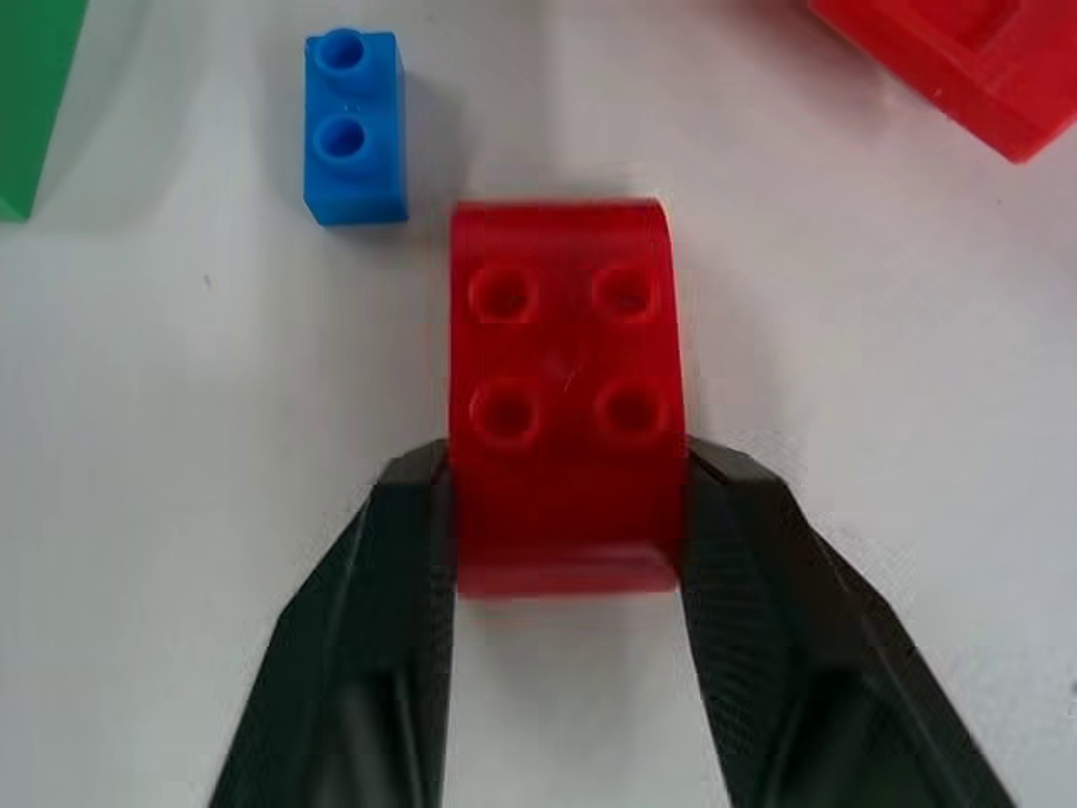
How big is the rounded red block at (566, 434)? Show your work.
True size ≈ 5.4 cm
Endpoints: (562, 204), (570, 592)
Apparent size = √((570 − 562)² + (592 − 204)²) = 388 px
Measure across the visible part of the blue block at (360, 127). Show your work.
True size ≈ 1.6 cm
Endpoints: (305, 127), (403, 127)
Apparent size = 403 − 305 = 98 px
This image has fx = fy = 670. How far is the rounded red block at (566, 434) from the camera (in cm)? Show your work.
Depth = focal length × true size / apparent size = 670 × 5.4 / 388 = 9.3 cm
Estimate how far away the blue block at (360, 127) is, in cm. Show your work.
Depth = focal length × true size / apparent size = 670 × 1.6 / 98 = 10.9 cm
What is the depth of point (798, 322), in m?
0.11
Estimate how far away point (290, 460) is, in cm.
11.2
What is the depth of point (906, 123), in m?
0.12
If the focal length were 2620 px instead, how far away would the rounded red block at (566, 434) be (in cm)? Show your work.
Depth = focal length × true size / apparent size = 2620 × 5.4 / 388 = 36.5 cm
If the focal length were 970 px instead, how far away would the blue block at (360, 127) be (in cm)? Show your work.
Depth = focal length × true size / apparent size = 970 × 1.6 / 98 = 15.8 cm
